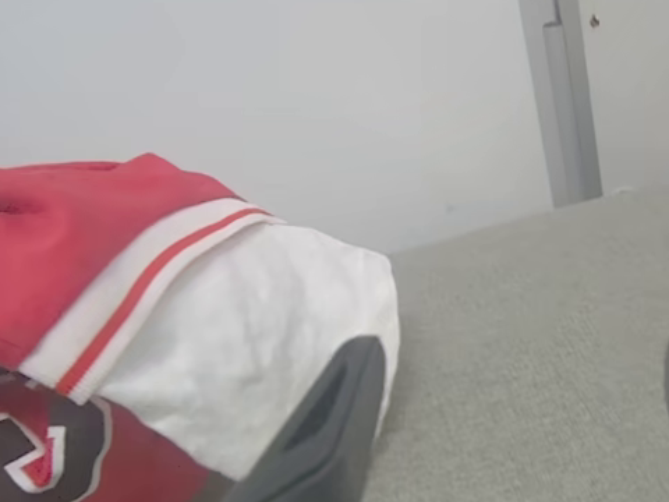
* **the surface at (94, 241)–the garment seen at (35, 349) distance:** 3.6 cm
* **the surface at (554, 412) distance from lens:** 29.4 cm
* **the garment seen at (35, 349) depth from viewpoint:** 20.4 cm
* **depth at the surface at (484, 400):** 31.4 cm
* **closer: the surface at (94, 241) or the surface at (438, 175):** The surface at (94, 241)
* **camera-to-surface at (459, 170) distance:** 67.2 cm
* **the surface at (89, 38) z distance from camera:** 60.0 cm
